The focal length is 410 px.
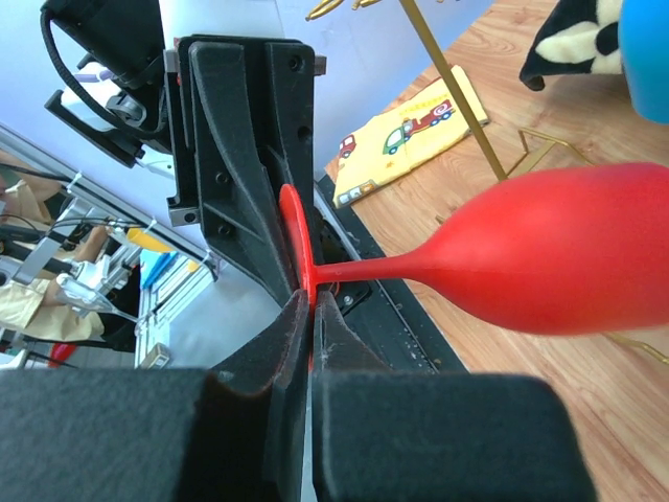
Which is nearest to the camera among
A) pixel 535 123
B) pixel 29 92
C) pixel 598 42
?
pixel 598 42

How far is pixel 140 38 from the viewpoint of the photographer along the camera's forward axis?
22.3 cm

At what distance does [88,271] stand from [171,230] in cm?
70.0

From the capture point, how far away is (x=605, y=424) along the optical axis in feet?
1.11

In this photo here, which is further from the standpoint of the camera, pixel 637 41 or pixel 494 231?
pixel 637 41

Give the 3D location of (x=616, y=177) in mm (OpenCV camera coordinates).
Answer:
(115, -29, 162)

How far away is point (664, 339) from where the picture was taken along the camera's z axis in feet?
1.13

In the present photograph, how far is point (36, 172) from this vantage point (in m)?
0.69

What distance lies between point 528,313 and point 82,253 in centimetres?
159.1

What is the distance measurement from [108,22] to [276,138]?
0.12 meters

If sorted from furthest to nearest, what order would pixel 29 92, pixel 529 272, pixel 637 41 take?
pixel 29 92
pixel 637 41
pixel 529 272

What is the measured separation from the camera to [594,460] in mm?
332

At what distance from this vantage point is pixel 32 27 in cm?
59.0

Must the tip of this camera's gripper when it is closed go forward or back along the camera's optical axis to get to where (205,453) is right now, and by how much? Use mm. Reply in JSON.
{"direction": "back", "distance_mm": 115}

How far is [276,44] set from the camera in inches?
7.08

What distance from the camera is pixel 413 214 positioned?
61.6 centimetres

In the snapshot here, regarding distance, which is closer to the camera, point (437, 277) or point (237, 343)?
point (437, 277)

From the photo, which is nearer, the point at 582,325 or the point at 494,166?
the point at 582,325

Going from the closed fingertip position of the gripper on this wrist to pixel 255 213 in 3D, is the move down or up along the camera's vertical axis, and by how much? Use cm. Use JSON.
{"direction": "up", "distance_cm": 3.5}

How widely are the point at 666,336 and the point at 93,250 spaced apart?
1.60 m

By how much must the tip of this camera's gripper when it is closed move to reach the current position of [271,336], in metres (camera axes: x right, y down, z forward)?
(-0.008, 0.002, -0.051)

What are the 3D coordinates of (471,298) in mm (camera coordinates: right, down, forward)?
(58, 21, 168)

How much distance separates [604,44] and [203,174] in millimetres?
421

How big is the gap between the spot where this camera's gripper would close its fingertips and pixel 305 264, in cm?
1.5

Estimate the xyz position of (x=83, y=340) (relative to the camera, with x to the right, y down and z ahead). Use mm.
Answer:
(-982, 364, 1592)

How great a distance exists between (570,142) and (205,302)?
2.423 ft

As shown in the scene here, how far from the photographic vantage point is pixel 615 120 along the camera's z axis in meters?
0.48
